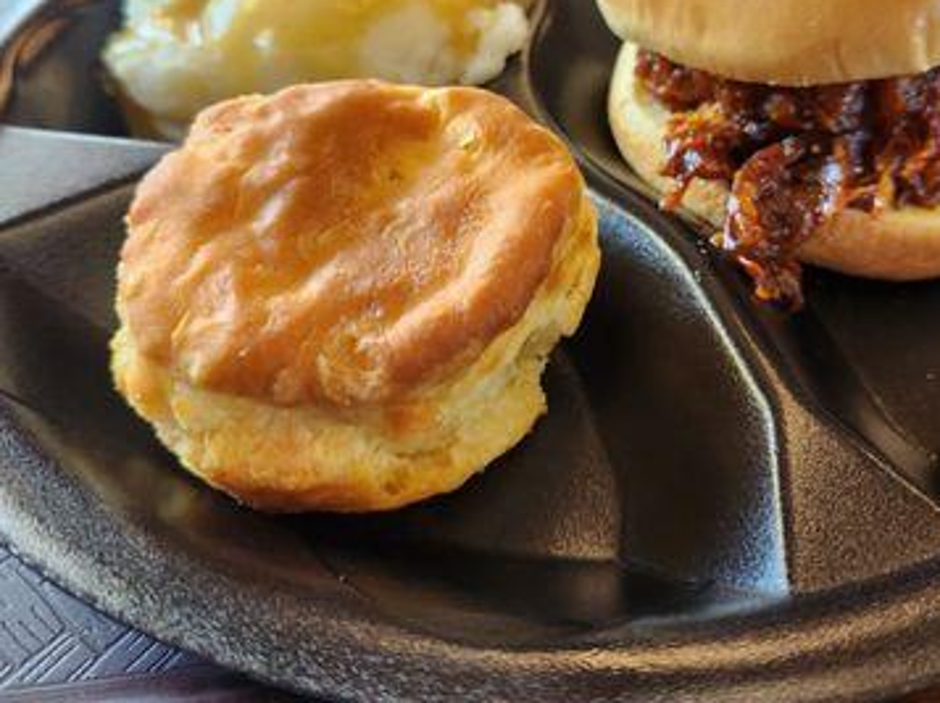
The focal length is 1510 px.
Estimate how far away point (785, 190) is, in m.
0.289
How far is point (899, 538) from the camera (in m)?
0.235
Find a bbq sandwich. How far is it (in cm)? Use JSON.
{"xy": [851, 22], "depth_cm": 27.0}
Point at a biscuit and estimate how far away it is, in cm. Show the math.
Pixel: (348, 293)
Opposite edges: (122, 393), (580, 188)
Size in pixels = √((580 − 122)² + (393 − 188)²) = 502 px
True size ≈ 8.1 cm
Depth = focal length × true size / size in pixels = 1510 × 8.1 / 502 = 24.4 cm
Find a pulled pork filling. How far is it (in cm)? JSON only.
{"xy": [857, 140], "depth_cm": 29.2}
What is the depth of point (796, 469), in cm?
24.5
